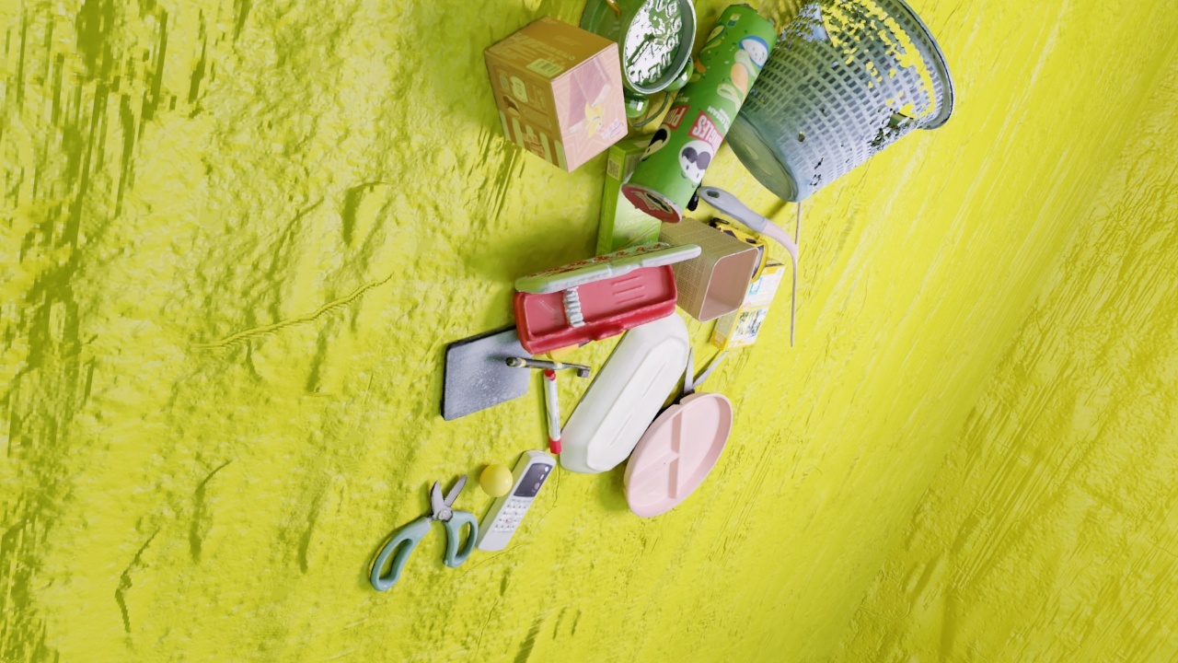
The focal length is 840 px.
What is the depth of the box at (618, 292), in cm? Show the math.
Edges: (513, 300), (701, 252)
Actual span across the view ≈ 21.2 cm
Apparent span = sqrt((701 - 513)^2 + (300 - 252)^2) = 194 px
Distance from the camera = focal length * actual span / apparent span = 840 * 21.2 / 194 = 91.8 cm
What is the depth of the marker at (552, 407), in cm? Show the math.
Edges: (549, 369), (555, 454)
Actual span across the view ≈ 10.8 cm
Apparent span = sqrt((555 - 549)^2 + (454 - 369)^2) = 85 px
Distance from the camera = focal length * actual span / apparent span = 840 * 10.8 / 85 = 106.7 cm
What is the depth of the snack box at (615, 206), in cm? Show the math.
Edges: (640, 135), (627, 247)
Actual span across the view ≈ 12.9 cm
Apparent span = sqrt((640 - 627)^2 + (247 - 135)^2) = 113 px
Distance from the camera = focal length * actual span / apparent span = 840 * 12.9 / 113 = 95.9 cm
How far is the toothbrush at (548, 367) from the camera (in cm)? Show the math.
Edges: (505, 359), (590, 372)
Actual span across the view ≈ 10.1 cm
Apparent span = sqrt((590 - 505)^2 + (372 - 359)^2) = 86 px
Distance from the camera = focal length * actual span / apparent span = 840 * 10.1 / 86 = 98.7 cm
